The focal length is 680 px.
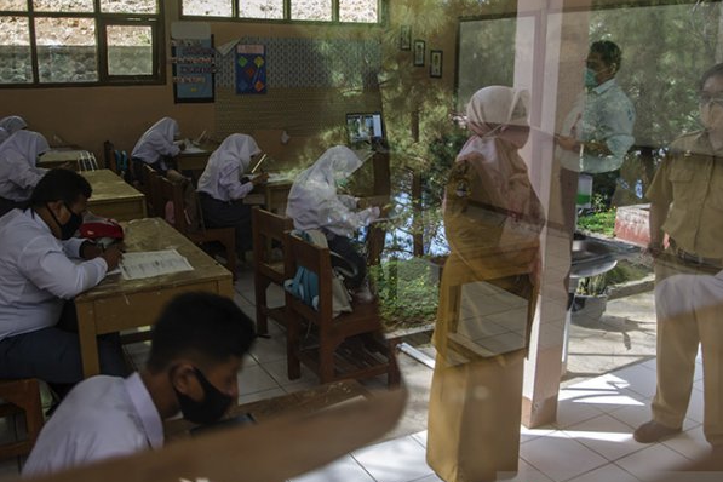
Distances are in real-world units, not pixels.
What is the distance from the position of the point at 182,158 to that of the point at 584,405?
3.34 meters

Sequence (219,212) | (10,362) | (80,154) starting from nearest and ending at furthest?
(10,362)
(219,212)
(80,154)

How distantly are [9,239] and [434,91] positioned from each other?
180 centimetres

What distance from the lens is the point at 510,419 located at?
1.82m

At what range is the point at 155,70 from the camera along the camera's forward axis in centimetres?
496

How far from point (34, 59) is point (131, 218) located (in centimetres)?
221

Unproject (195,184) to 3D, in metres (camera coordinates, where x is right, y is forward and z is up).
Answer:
(-1.02, 4.19, 0.35)

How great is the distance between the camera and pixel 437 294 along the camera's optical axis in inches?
83.8

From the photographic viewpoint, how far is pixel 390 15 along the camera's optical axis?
12.1 ft

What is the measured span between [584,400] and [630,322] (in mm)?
610

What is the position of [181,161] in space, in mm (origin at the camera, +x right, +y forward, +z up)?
(-1224, 4631, 539)

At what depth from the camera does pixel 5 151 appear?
338 cm

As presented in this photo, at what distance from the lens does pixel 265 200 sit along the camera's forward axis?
3855 mm

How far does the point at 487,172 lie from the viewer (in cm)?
165

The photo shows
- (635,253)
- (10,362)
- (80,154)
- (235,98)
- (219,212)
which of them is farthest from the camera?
(235,98)

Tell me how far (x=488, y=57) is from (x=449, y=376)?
968 millimetres

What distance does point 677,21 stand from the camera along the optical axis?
2251mm

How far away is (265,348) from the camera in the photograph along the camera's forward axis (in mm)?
2615

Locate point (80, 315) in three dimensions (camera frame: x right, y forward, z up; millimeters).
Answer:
(-708, 1727, -188)

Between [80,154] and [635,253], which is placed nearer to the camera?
[635,253]

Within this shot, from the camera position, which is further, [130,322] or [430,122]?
[430,122]

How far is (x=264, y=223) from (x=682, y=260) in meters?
1.48

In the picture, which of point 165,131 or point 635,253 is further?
point 165,131
